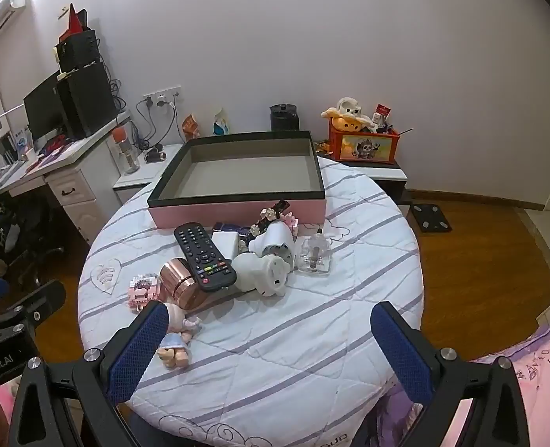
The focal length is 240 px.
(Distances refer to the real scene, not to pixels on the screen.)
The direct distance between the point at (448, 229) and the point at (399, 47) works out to 44.1 inches.
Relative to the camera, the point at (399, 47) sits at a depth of 34.2 inches.
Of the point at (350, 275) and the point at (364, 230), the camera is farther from the point at (364, 230).
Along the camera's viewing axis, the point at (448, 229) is 49.8 inches out.
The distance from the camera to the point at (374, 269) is 11.8 inches.
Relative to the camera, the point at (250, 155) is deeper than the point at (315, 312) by 10.5 inches.
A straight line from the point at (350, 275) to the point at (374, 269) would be 1.4 inches long.
